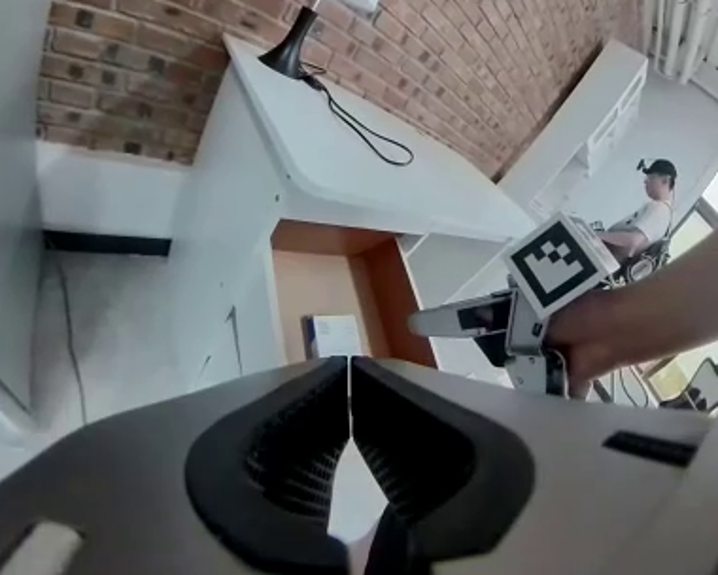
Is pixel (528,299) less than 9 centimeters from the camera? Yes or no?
no
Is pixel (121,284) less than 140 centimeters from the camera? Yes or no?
yes
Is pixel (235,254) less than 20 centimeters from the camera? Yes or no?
no
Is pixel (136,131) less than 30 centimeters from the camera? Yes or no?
no
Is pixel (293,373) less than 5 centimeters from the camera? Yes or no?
no
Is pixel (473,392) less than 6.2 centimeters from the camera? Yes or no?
no
